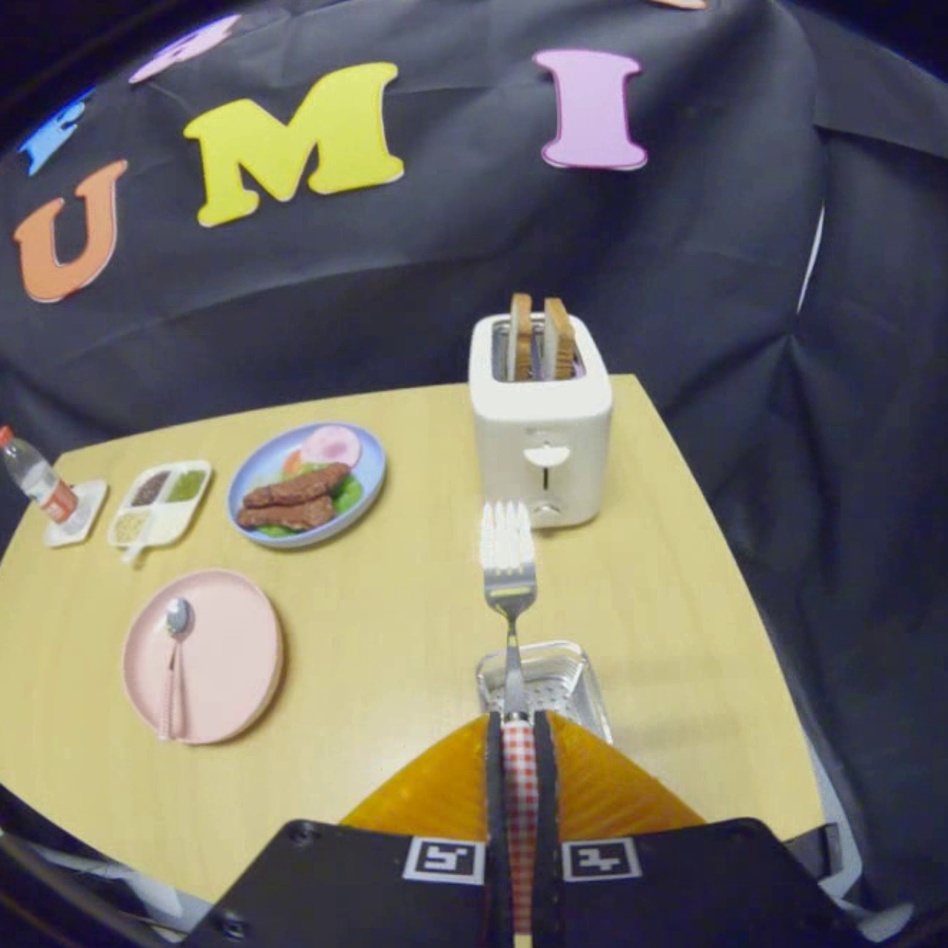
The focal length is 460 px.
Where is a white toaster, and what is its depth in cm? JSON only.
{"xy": [542, 418], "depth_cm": 36.2}
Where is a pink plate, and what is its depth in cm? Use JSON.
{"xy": [229, 645], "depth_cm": 36.8}
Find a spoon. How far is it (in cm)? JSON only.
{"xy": [179, 616], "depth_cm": 36.8}
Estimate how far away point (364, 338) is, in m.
0.679
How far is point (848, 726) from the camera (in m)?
0.683
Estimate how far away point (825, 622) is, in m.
0.775
